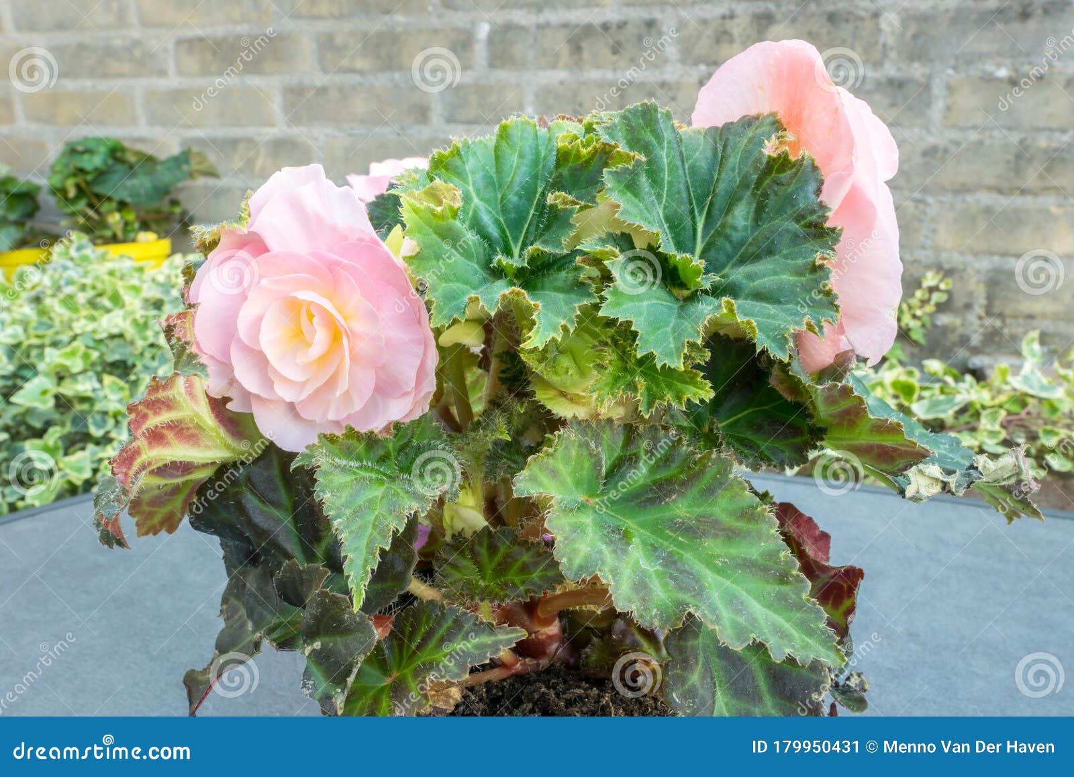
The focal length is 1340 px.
What's the distance to the green leaf @ (676, 536) from the camera position? Round it.
0.52 m
1 m — is point (499, 227) closer than that to the camera? (Y/N)
Y
depth of point (685, 209)
Round it.
0.56 m
